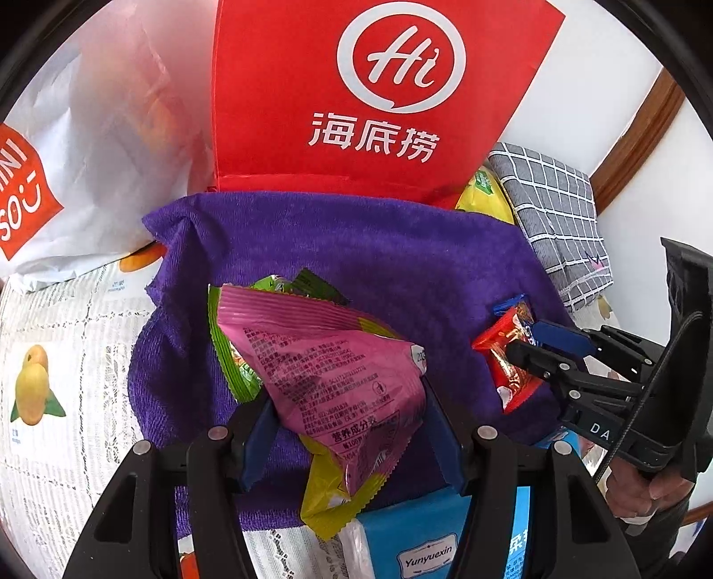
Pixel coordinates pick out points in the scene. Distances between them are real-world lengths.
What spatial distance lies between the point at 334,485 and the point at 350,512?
16 mm

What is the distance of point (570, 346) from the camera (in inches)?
6.37

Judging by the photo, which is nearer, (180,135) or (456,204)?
(180,135)

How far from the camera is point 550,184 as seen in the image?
0.982 feet

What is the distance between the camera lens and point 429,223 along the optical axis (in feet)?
0.77

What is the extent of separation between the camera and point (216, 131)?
0.440 feet

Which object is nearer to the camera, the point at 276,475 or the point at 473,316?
the point at 276,475

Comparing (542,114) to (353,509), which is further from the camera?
(542,114)

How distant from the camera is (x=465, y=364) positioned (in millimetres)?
191

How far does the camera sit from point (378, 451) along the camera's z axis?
9.1 centimetres

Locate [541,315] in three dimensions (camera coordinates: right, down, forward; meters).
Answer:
(0.188, 0.006, 0.224)

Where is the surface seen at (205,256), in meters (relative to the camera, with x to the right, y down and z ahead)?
(-0.101, -0.037, 0.169)

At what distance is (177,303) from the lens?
13.0 centimetres

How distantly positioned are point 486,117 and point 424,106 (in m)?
0.06

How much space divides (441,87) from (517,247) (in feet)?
0.62

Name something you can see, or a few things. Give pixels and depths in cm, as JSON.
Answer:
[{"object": "pink snack packet", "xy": [330, 379], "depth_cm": 9.1}]

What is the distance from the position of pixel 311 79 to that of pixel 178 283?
0.474ft

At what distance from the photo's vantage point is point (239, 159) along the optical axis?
160 millimetres
